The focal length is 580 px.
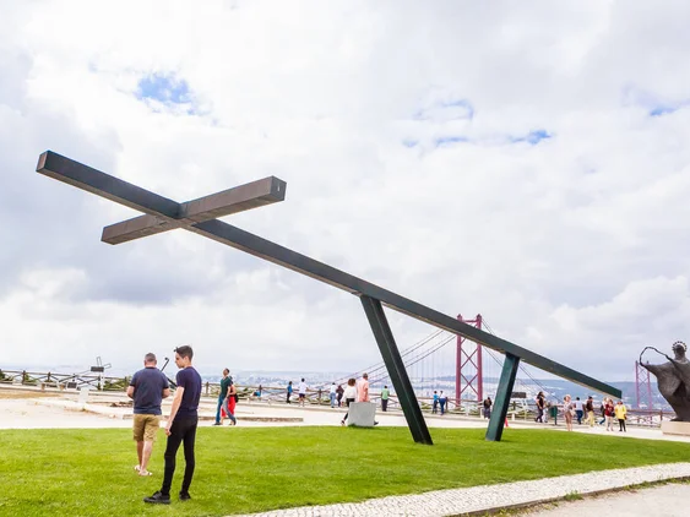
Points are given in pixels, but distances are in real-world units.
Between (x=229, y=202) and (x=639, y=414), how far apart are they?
28606 millimetres

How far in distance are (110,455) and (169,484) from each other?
3005 millimetres

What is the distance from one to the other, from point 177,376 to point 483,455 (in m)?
6.35

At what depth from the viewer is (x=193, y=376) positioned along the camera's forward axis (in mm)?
5610

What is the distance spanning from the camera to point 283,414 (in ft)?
63.1

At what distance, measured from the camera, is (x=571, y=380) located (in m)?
13.6

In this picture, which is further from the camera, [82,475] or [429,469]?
[429,469]

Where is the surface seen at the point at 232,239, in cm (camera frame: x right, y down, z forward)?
(-151, -25, 785)

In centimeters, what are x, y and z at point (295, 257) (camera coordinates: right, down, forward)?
(-77, -1, 921)

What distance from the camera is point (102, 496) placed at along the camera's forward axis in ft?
17.8

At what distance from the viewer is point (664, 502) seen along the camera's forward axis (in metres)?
6.79

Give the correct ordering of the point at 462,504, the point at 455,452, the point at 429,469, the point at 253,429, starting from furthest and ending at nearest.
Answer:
the point at 253,429
the point at 455,452
the point at 429,469
the point at 462,504

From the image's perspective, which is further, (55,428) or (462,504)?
(55,428)

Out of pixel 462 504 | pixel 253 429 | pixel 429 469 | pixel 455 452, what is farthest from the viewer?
pixel 253 429

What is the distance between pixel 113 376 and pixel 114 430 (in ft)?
78.9

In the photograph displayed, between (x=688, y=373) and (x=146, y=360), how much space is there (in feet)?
60.9

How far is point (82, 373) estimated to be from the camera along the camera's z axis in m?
34.1

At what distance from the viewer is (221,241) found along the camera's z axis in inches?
307

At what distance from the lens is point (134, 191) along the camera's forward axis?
634 centimetres

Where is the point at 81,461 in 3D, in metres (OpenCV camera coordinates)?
(-3.20, 2.47, 7.15)

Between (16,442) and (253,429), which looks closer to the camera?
(16,442)

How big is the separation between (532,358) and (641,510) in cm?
665

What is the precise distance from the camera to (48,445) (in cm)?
825
